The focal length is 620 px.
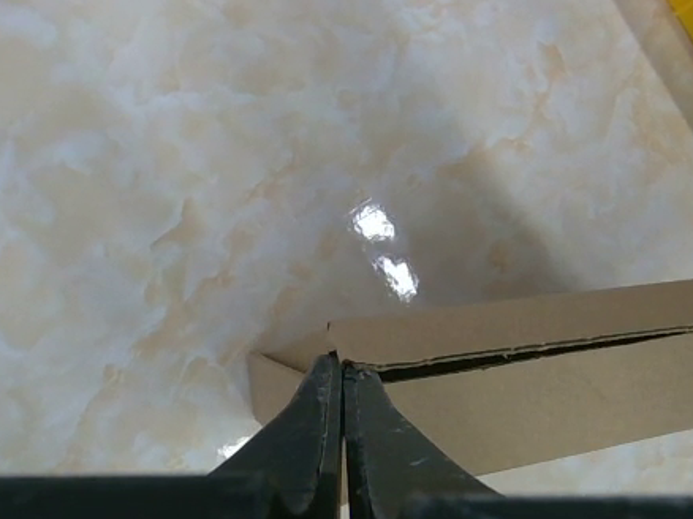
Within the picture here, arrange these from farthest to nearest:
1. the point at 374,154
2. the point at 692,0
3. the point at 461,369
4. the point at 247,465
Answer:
the point at 692,0 → the point at 374,154 → the point at 461,369 → the point at 247,465

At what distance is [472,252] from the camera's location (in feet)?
1.03

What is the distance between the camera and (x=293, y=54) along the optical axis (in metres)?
0.30

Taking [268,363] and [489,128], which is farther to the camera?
[489,128]

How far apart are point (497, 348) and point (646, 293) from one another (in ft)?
0.21

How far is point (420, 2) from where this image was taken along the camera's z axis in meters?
0.32

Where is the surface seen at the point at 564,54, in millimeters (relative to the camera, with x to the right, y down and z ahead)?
(118, -111, 340)

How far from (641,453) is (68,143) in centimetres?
32.6

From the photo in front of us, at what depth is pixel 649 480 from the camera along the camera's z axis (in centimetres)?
32.9

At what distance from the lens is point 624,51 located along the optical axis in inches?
13.84

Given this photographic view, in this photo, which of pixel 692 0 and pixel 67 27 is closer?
pixel 67 27

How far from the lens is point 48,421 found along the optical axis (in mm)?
253

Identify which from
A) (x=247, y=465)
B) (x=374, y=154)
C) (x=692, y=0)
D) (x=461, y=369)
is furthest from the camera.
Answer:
(x=692, y=0)

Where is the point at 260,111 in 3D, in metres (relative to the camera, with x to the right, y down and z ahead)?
(-0.040, -0.069, 0.292)

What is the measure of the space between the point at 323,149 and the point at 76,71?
0.11 m

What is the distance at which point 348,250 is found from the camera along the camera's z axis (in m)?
0.30

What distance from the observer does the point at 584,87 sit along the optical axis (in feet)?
1.12

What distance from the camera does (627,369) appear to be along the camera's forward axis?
0.563ft

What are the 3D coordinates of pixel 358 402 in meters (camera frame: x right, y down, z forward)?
(0.002, 0.026, 0.110)

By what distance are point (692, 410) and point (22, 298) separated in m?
0.25

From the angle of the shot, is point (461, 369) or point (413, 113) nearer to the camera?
point (461, 369)

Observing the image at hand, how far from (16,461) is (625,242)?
1.040 ft

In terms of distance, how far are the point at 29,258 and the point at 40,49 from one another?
91 mm
